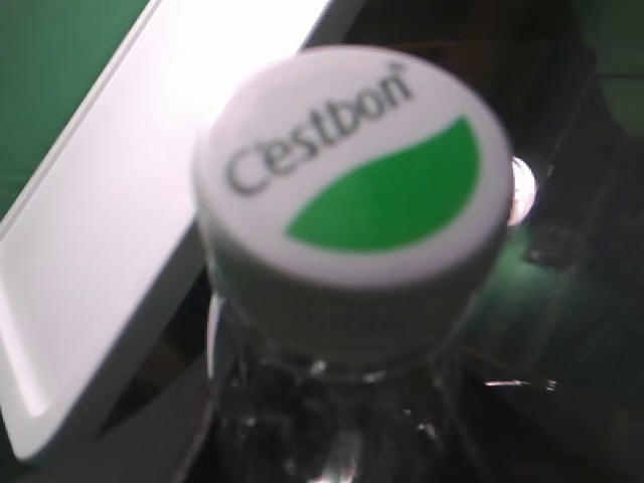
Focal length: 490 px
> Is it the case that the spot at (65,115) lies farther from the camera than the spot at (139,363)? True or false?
True.
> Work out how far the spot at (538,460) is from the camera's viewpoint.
About 6.6 cm.
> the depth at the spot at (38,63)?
About 36.9 cm.
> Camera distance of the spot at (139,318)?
About 19.3 cm.
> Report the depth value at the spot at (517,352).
About 36.0 cm.
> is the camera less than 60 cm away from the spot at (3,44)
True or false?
True.
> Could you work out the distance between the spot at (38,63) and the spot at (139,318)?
About 27.3 cm.
